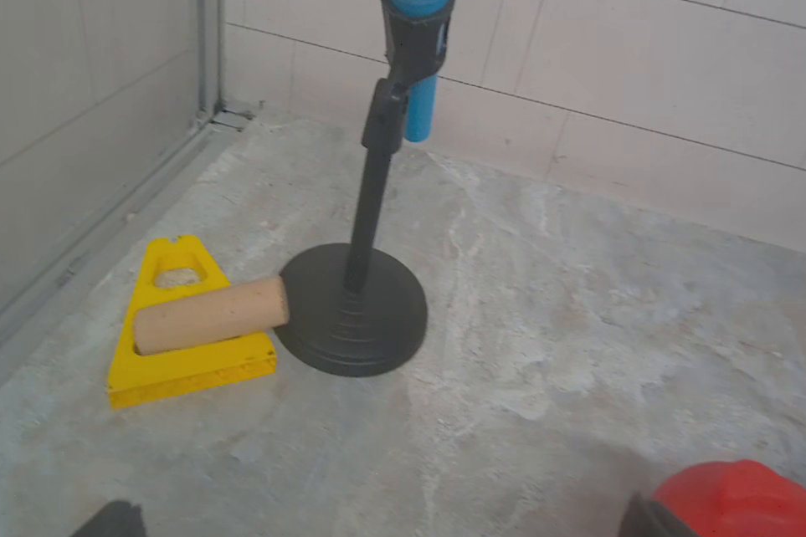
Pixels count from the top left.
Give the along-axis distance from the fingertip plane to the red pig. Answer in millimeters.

87 millimeters.

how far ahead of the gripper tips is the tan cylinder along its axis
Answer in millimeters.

201 millimeters.

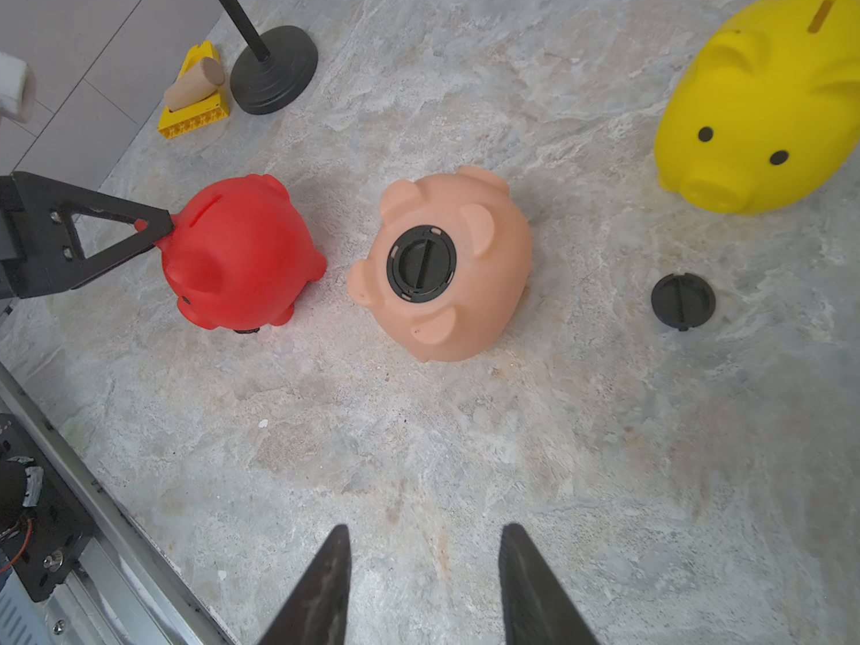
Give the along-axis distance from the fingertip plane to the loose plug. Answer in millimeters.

178 millimeters.

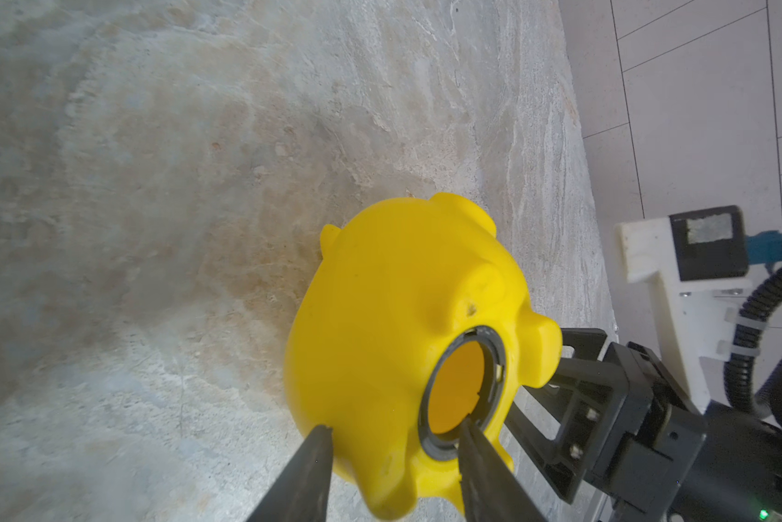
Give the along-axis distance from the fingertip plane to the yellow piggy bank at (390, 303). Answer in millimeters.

15 millimeters.

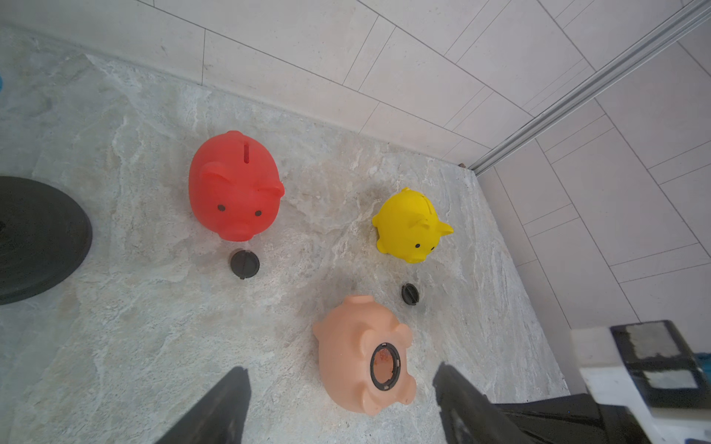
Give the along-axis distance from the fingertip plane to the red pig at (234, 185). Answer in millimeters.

189 millimeters.

